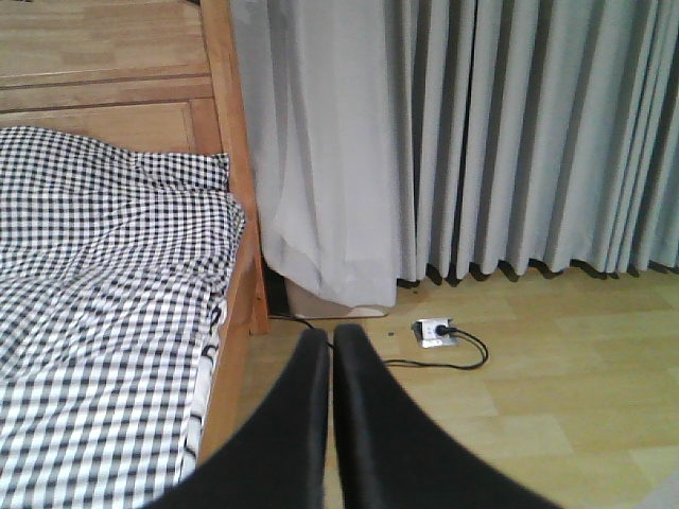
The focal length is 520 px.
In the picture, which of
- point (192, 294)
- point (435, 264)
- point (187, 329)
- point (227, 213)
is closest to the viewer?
point (187, 329)

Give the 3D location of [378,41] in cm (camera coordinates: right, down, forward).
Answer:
(13.3, -50.6, 140.0)

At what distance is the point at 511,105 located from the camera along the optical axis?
158.7cm

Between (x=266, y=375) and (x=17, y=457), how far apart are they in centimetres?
93.0

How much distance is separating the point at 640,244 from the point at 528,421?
0.86 metres

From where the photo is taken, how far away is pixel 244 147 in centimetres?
139.1

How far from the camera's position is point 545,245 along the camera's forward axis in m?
1.85

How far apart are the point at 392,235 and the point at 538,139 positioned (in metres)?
0.54

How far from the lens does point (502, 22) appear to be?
1.52m

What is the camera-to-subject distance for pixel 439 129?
1.64m

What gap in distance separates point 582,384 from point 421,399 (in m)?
0.44

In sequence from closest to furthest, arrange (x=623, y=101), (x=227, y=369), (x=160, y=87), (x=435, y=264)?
(x=227, y=369)
(x=160, y=87)
(x=623, y=101)
(x=435, y=264)

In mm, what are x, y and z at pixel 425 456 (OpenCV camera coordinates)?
(13, 29, 70)

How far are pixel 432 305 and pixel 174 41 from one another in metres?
1.12

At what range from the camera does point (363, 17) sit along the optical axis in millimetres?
1381

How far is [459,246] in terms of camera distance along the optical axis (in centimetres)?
177.4

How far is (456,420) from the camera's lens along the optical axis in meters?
1.33

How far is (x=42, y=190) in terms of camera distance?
3.838 ft

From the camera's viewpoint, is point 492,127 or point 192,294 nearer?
point 192,294

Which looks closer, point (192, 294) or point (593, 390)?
point (192, 294)

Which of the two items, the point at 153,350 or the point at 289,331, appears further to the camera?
the point at 289,331

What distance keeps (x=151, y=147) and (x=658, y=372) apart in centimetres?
149.1

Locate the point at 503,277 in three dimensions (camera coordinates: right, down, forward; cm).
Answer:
(62.9, 16.1, 189.3)
